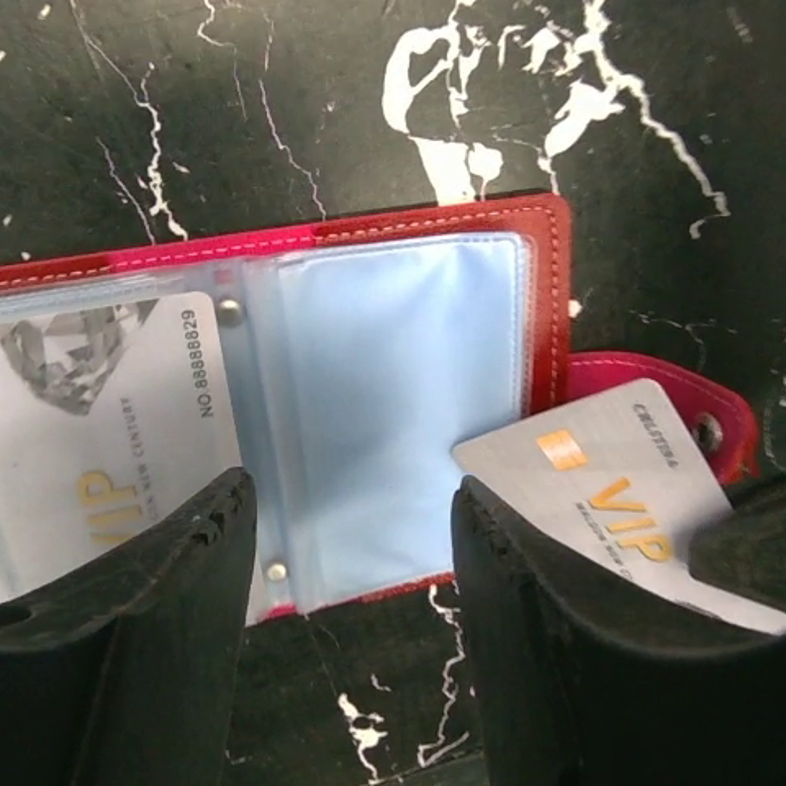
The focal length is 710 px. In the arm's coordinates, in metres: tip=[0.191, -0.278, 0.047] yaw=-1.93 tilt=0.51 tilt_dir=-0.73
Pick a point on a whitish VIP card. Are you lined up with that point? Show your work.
Whitish VIP card: pixel (87, 392)
Where the gripper would land: (333, 436)
Error right in the image: about -0.053 m
Error up in the image: about 0.016 m
Image right, in the arm's axes = (cos(yaw), sin(yaw)) = (cos(-1.93), sin(-1.93)) = (-0.352, -0.936)
Image up, in the arm's axes = (-sin(yaw), cos(yaw)) = (0.936, -0.352)
Move = error right * image right + error up * image up = -0.053 * (-0.352, -0.936) + 0.016 * (0.936, -0.352) = (0.034, 0.044) m
Goal = tip + move = (0.191, -0.278) + (0.034, 0.044) = (0.225, -0.234) m
Distance to move = sqrt(0.034^2 + 0.044^2) = 0.056 m
Lined up (within 0.02 m)? 0.056 >= 0.02, so no
